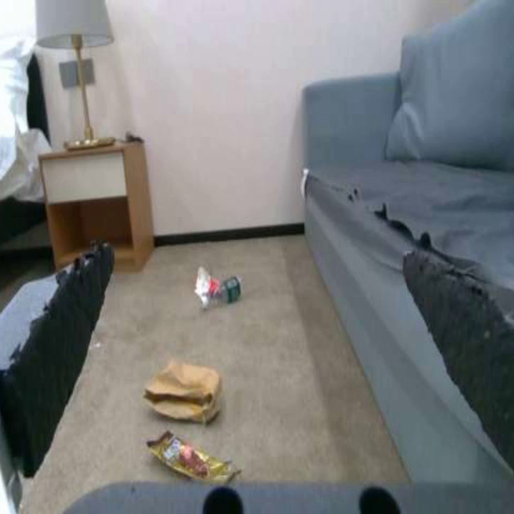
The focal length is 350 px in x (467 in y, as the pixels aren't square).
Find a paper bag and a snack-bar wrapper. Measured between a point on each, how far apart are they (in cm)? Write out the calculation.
Paper bag: pixel (183, 391), depth ~ 80.7 cm
Snack-bar wrapper: pixel (175, 452), depth ~ 71.6 cm
Gap across the image ~ 6.8 cm
Depth gap = 80.7 - 71.6 = 9.1 cm
Total distance = sqrt(gap across the image**2 + depth gap**2) = sqrt(6.8**2 + 9.1**2) = 11.4 cm
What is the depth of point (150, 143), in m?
1.854
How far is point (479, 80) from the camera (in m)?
1.122
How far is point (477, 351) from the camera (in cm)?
9.1
